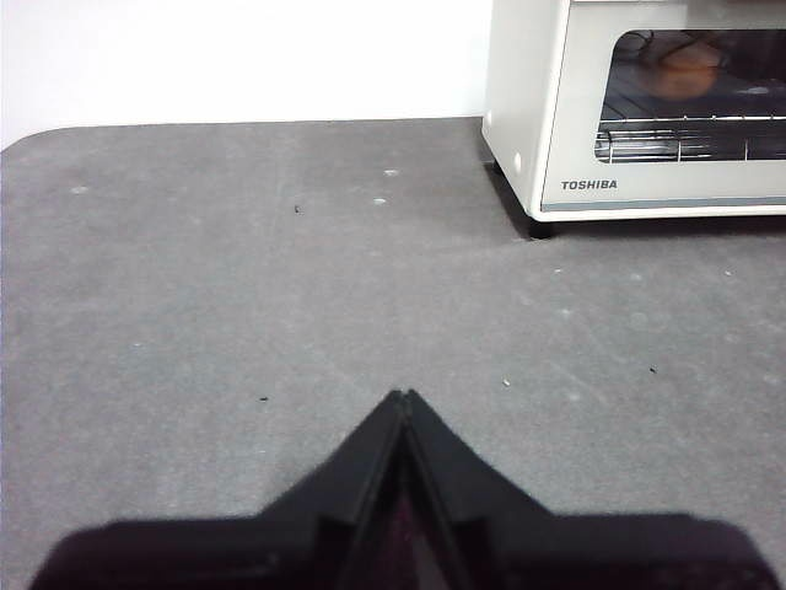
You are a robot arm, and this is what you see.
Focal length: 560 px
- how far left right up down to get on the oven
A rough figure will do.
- 201mm right; 41mm up
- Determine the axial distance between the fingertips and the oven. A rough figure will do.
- 306mm
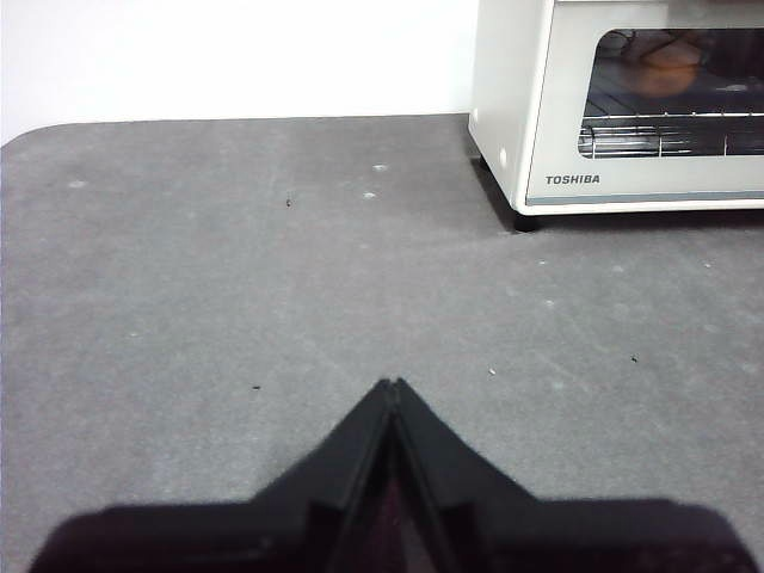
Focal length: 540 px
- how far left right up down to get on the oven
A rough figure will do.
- 154mm right; 39mm up
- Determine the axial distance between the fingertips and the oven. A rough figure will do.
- 302mm
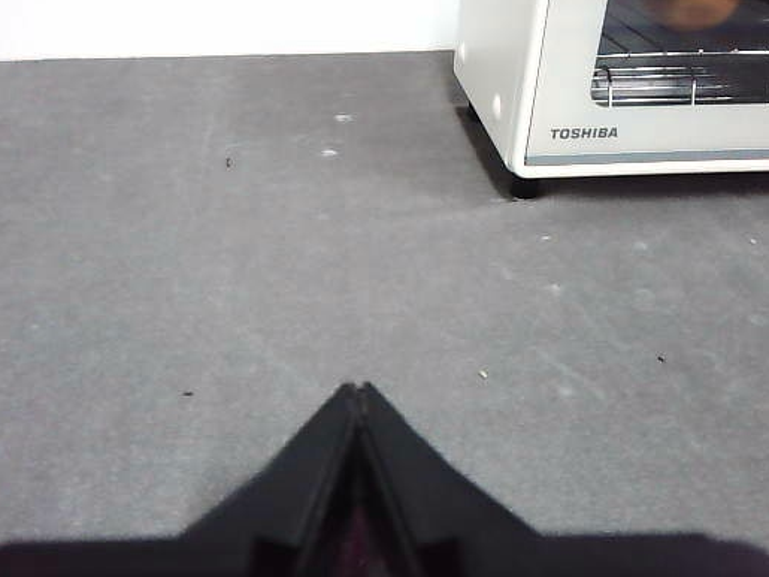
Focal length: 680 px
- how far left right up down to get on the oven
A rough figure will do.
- 126mm right; 52mm up
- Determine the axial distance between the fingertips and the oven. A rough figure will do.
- 297mm
